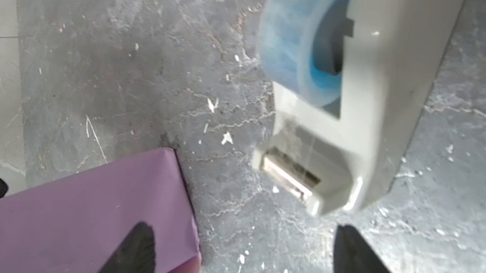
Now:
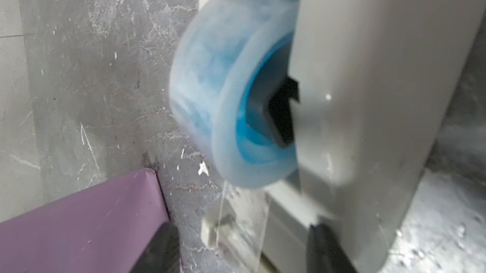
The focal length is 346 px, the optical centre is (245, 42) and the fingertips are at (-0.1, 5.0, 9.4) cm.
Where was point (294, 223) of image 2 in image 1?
[329, 148]
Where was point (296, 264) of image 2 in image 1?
[333, 175]
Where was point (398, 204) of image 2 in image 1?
[405, 135]
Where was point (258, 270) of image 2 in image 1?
[303, 183]
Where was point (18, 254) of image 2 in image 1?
[57, 213]
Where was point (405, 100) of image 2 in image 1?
[418, 43]
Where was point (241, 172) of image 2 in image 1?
[311, 91]
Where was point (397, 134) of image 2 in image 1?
[412, 68]
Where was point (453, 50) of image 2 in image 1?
[447, 13]
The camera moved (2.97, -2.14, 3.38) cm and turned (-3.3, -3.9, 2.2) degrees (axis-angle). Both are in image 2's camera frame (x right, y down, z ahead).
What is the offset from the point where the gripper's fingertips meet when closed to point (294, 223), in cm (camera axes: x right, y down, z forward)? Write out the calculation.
In image 1: (329, 148)
Lens distortion: small
Corrected for the turn = (329, 148) rotated by (3.3, 3.9, -2.2) degrees = (357, 125)
Parallax in y = 125 - 223 = -98 px
Pixels from centre = 125 - 42 = 83 px
Depth = (focal length · move down - pixels from centre · move ahead) / parallax = (346 · (-2.14) - 83 · 3.38) / (-98) = (-740.44 - 280.54) / (-98) = -1020.98 / (-98) = 10.4 cm
Right of the camera ≈ 1.5 cm
Down from the camera ≈ 5.1 cm
From the fingertips = (right, down, depth) - fingertips = (1.5, 5.1, 10.4) - (-0.1, 5.0, 9.4) = (1.6, 0.1, 1.0) cm
Between the fingers? maybe
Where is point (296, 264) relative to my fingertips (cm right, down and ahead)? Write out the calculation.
In image 1: (333, 175)
Lens distortion: small
Corrected for the turn = (333, 175) rotated by (3.3, 3.9, -2.2) degrees = (361, 151)
Parallax in y = 151 - 264 = -113 px
Pixels from centre = 151 - 42 = 109 px
Depth = (focal length · move down - pixels from centre · move ahead) / parallax = (346 · (-2.14) - 109 · 3.38) / (-113) = (-740.44 - 368.42) / (-113) = -1108.86 / (-113) = 9.8 cm
Right of the camera ≈ 1.4 cm
Down from the camera ≈ 5.9 cm
From the fingertips = (right, down, depth) - fingertips = (1.4, 5.9, 9.8) - (-0.1, 5.0, 9.4) = (1.5, 0.9, 0.4) cm
Between the fingers? yes
